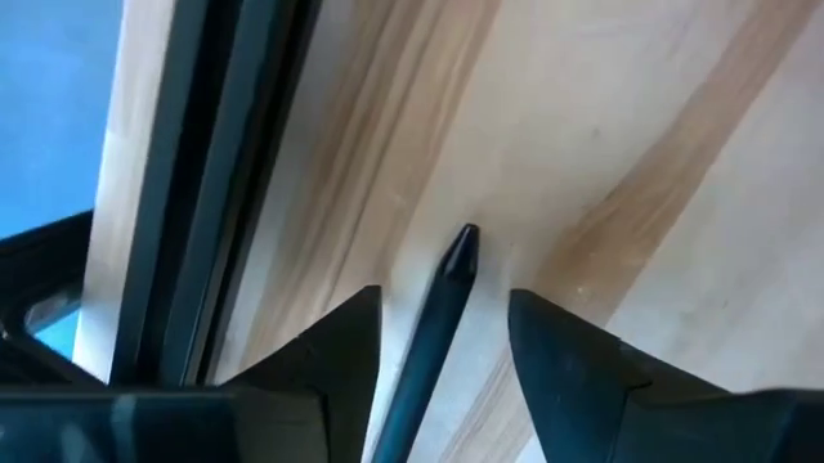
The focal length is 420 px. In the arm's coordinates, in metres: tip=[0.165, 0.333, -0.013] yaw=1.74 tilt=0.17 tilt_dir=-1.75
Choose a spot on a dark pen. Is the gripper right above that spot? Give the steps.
Dark pen: pixel (438, 309)
Going straight down, the gripper lands at: (453, 307)
Gap right in the picture ≈ -0.004 m
Gap up in the picture ≈ 0.000 m
Picture right, in the arm's axes = (cos(yaw), sin(yaw)) = (cos(1.74), sin(1.74)) = (-0.168, 0.986)
Picture up, in the arm's axes = (-sin(yaw), cos(yaw)) = (-0.986, -0.168)
Move = gap right × picture right + gap up × picture up = -0.004 × (-0.168, 0.986) + 0.000 × (-0.986, -0.168) = (0.001, -0.004) m
Goal = tip + move = (0.165, 0.333) + (0.001, -0.004) = (0.166, 0.329) m
Distance to move = √(0.001² + (-0.004)²) = 0.004 m
Lined up (within 0.02 m)? 0.004 < 0.02, so yes
